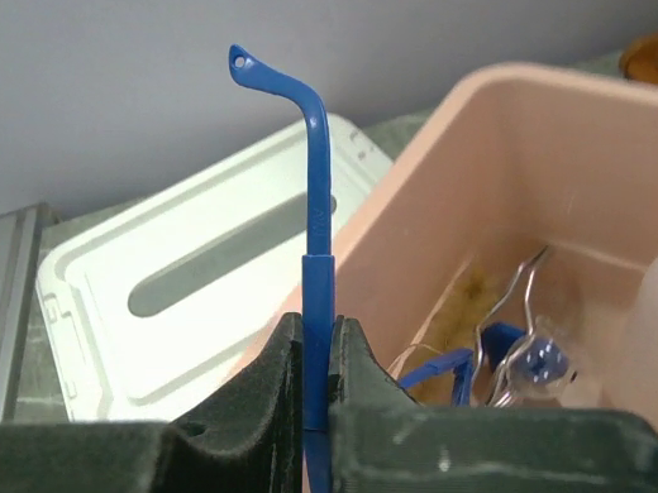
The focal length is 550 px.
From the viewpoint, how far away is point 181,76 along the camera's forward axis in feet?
1.50

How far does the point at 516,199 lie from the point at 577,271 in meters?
0.06

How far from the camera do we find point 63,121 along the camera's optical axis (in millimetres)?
463

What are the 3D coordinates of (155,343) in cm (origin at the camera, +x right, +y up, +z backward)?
(-11.7, -6.5, -37.2)

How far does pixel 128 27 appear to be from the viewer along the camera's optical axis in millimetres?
420

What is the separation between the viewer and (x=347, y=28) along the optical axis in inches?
18.12

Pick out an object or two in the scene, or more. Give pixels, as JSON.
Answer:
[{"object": "clear goggles", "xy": [314, 191]}]

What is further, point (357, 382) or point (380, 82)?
point (380, 82)

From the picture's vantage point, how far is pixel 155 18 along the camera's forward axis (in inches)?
16.51

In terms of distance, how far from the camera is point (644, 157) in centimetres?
25.8

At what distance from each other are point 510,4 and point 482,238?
26.9cm

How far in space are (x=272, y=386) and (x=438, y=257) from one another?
0.21m

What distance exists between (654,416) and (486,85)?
0.19 meters

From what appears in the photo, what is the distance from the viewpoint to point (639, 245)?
0.29 meters

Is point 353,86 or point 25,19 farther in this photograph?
point 353,86

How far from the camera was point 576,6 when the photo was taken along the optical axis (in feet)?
1.62

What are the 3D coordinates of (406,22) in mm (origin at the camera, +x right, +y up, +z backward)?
(67, 190, -469)

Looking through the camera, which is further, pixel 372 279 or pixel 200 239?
pixel 200 239
